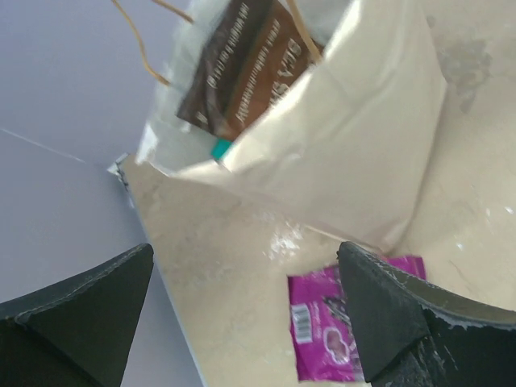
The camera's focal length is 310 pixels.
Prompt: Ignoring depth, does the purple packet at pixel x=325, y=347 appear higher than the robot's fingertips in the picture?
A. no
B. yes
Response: A.

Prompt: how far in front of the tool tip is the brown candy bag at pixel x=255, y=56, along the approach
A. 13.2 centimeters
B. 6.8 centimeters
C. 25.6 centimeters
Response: C.

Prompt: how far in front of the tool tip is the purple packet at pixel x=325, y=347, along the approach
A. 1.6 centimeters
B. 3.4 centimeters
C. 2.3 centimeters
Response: B.

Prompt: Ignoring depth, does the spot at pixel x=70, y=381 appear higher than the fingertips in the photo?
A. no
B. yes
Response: A.

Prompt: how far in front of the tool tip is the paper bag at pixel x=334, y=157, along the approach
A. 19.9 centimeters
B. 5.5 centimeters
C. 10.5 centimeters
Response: C.

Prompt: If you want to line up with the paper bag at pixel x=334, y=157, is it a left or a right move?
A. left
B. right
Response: B.

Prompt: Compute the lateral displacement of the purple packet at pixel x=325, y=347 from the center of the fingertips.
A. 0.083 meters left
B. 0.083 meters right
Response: B.

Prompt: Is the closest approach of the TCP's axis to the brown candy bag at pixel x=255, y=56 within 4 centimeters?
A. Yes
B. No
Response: A.

